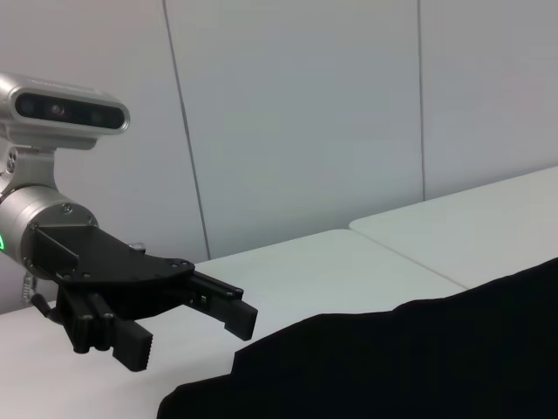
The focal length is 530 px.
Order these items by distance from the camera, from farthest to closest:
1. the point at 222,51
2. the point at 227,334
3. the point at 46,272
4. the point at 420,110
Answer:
the point at 420,110 → the point at 222,51 → the point at 227,334 → the point at 46,272

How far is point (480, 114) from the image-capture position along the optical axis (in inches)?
36.98

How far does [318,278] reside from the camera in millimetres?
672

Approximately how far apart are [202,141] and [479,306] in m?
0.46

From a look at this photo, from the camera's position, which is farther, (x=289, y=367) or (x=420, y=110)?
(x=420, y=110)

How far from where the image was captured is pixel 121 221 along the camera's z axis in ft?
2.63

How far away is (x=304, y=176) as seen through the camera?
0.87 meters

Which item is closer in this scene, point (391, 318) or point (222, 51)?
point (391, 318)

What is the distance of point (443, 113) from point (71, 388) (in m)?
0.71

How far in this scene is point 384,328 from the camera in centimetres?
53.0

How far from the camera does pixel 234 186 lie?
0.84 meters

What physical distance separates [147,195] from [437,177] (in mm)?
505

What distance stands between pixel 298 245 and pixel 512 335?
36.0 cm

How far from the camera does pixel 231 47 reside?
0.78 m

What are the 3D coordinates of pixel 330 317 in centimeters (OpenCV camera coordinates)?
(5.0, 11.3, 56.5)

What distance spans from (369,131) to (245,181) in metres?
0.22

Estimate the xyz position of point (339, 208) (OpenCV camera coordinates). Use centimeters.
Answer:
(9.5, -0.6, 90.8)

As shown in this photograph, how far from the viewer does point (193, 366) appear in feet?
1.69

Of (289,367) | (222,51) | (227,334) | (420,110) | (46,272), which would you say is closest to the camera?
(46,272)

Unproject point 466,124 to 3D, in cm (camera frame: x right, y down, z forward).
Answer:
(32.0, -15.3, 93.6)

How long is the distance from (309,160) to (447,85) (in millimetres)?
271

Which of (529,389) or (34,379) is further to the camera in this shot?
(34,379)

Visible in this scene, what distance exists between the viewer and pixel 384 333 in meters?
0.52
